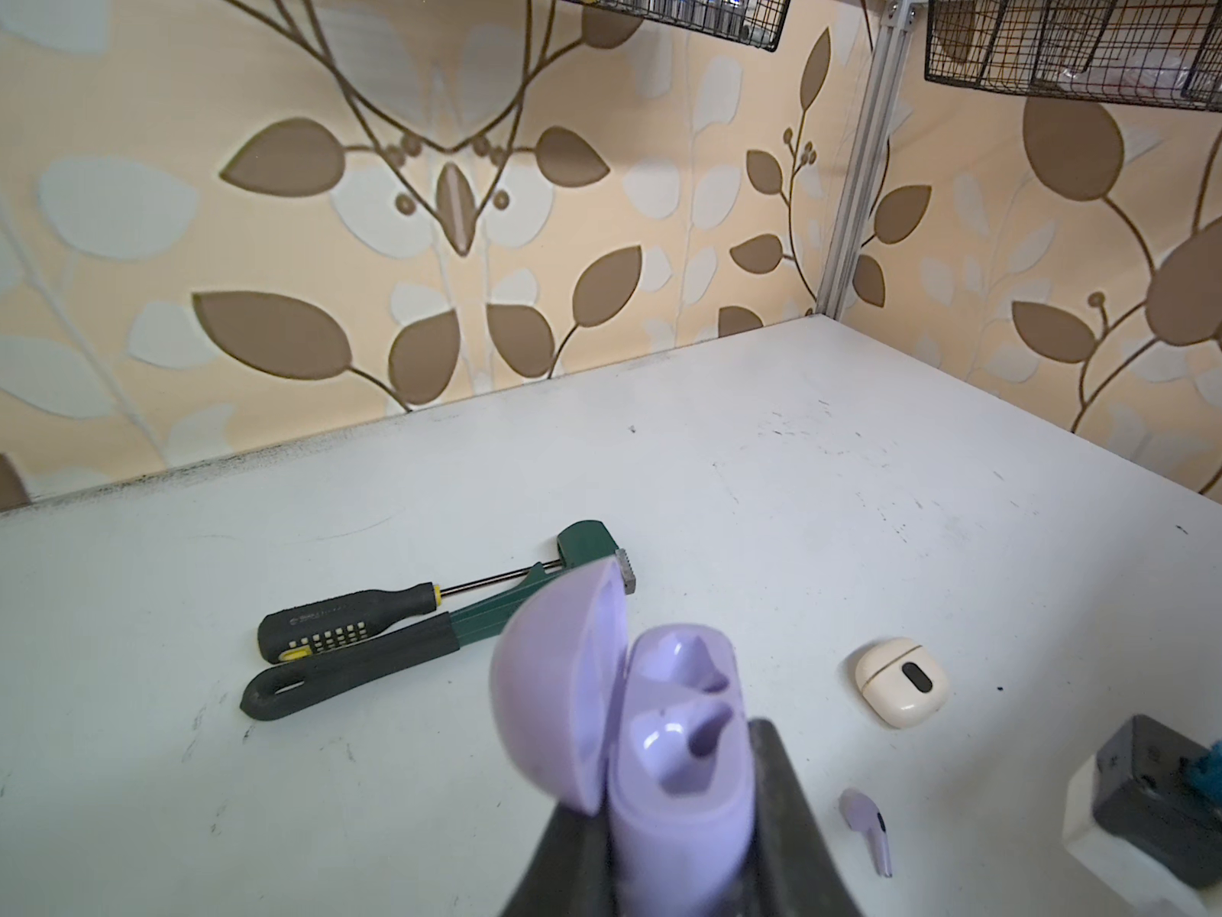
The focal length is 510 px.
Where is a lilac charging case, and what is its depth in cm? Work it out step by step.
Pixel: (631, 753)
Endpoints: (558, 799), (736, 671)
Apparent size = sqrt((736 - 558)^2 + (799 - 671)^2) = 219 px
Real size: about 3.1 cm
Depth = focal length * real size / apparent size = 510 * 3.1 / 219 = 7.2 cm
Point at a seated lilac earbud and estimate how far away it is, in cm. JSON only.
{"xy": [860, 810], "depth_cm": 26.4}
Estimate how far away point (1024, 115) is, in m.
0.614
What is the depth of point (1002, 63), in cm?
57.8
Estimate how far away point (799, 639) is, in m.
0.344
